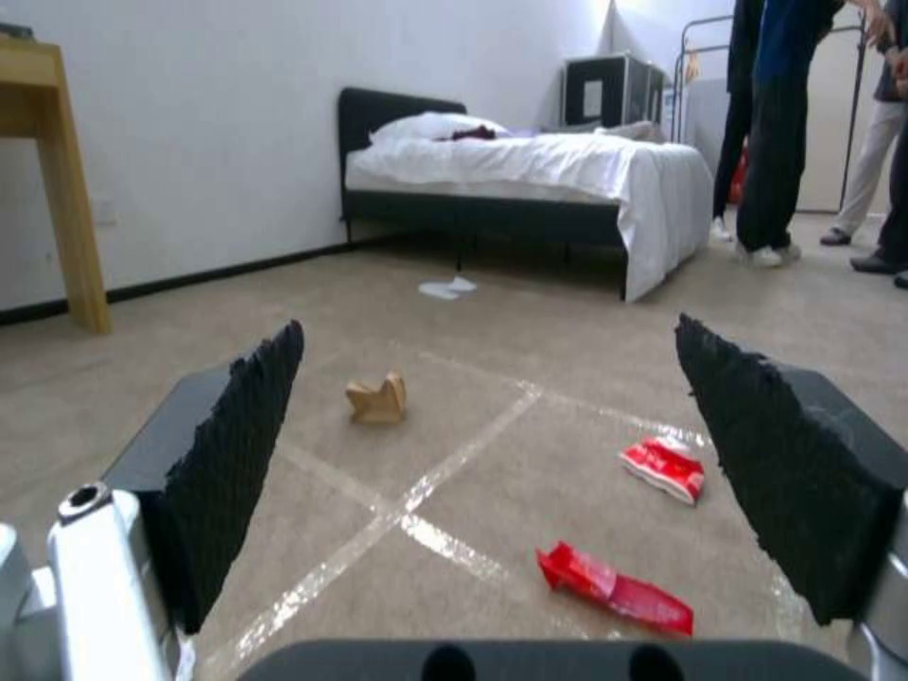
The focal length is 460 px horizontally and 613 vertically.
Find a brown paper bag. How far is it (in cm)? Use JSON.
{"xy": [378, 399], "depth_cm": 117.1}
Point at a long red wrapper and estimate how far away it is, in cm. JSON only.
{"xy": [614, 591], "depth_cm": 68.4}
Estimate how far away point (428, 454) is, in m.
1.063
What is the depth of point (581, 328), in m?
1.803
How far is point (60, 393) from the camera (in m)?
1.343
